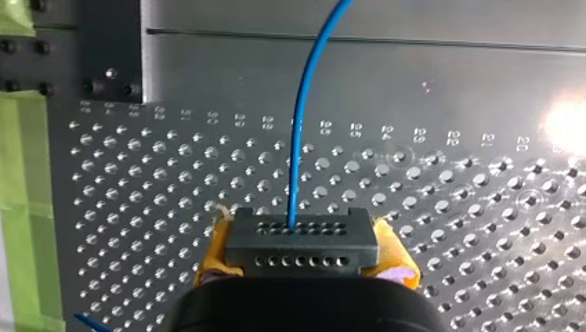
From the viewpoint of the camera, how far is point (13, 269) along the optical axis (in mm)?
357

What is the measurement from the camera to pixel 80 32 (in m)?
0.29

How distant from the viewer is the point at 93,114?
0.31 metres

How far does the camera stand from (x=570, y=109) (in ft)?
0.80

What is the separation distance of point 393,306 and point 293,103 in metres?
0.21

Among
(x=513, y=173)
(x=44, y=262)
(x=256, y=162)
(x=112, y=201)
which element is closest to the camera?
(x=513, y=173)

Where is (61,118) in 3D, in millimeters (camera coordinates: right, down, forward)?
(-176, -45, 315)

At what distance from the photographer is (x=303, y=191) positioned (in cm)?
28.8

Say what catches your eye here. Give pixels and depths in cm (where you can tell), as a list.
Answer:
- connector (301, 240): 11.2 cm
- blue cable (297, 125)

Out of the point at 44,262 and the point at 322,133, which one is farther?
the point at 44,262

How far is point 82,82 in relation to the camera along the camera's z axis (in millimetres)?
303

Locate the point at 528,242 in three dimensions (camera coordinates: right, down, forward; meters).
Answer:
(0.148, 0.041, 0.264)

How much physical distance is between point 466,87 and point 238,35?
0.15 metres

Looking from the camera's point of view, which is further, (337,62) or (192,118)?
(192,118)

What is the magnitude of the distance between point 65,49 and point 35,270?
0.19 m

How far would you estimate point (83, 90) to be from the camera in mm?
302

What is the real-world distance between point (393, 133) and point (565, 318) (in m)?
0.16

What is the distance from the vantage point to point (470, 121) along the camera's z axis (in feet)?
0.84
